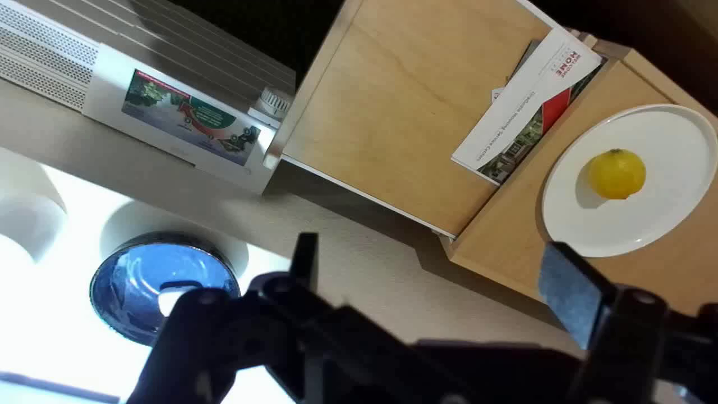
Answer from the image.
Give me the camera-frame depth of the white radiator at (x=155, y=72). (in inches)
25.2
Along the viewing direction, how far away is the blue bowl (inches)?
25.3
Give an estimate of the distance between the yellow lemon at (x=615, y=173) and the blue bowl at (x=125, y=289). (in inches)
30.1
